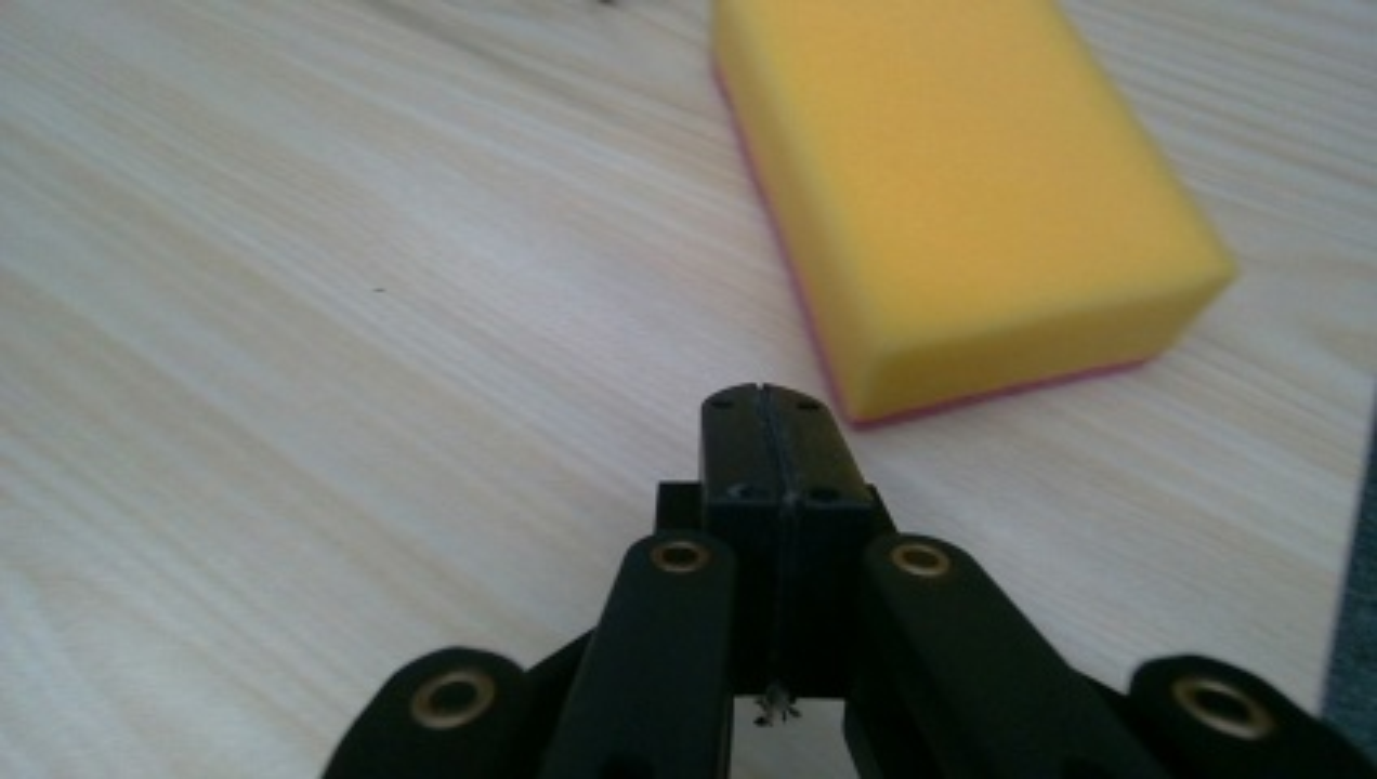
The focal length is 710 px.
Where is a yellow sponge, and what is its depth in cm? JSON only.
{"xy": [1011, 264], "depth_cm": 12.2}
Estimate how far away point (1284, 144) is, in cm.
17.4
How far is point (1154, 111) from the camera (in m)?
0.179
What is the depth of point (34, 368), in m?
0.144
